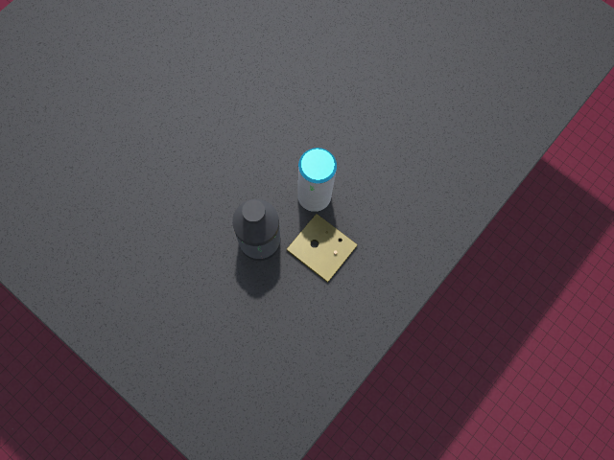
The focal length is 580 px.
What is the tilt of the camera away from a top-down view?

approximately 16°

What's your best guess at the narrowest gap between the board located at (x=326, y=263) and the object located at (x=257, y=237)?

approximately 1.2 centimetres

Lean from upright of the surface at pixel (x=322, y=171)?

approximately 90°

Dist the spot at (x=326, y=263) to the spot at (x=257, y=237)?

approximately 14.6 centimetres

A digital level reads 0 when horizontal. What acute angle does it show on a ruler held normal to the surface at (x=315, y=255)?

approximately 90°

